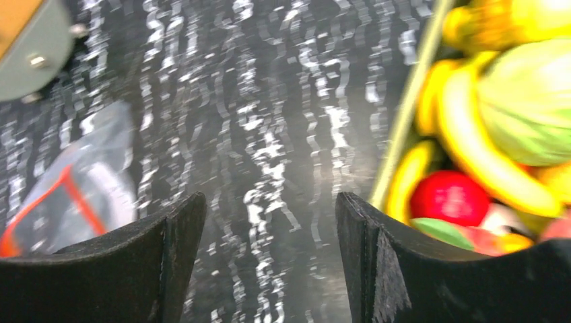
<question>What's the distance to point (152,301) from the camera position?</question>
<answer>0.090 meters</answer>
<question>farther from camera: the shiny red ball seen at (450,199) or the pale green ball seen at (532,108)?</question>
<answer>the shiny red ball</answer>
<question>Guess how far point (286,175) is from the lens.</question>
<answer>0.422 meters</answer>
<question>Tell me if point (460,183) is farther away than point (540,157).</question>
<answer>yep</answer>
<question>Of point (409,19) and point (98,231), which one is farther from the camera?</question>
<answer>point (98,231)</answer>
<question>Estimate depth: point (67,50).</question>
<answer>0.528 meters</answer>
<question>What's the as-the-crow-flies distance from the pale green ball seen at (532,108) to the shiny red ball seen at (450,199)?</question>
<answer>0.097 meters</answer>
